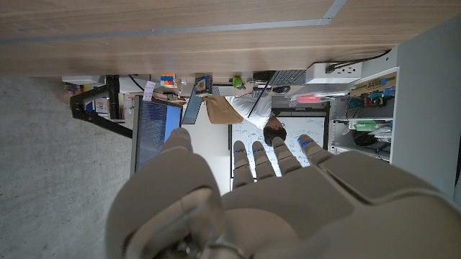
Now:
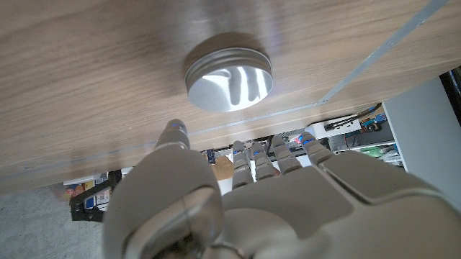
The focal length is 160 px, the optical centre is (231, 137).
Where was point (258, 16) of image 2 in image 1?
out of view
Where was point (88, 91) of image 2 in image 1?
out of view
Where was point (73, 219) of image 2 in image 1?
[74, 116]
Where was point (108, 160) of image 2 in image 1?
[104, 51]
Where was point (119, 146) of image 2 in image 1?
[115, 25]
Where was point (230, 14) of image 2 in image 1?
out of view
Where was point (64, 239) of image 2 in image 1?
[67, 137]
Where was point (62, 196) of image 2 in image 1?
[62, 97]
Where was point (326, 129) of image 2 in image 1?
[327, 70]
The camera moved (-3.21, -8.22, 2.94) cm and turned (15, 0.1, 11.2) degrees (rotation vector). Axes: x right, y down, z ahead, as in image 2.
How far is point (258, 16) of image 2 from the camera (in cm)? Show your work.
Match in image 1: out of view, so can't triangulate
Depth ≈ 9.9 cm
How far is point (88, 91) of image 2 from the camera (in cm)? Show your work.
Match in image 1: out of view, so can't triangulate
Depth ≈ 13.6 cm
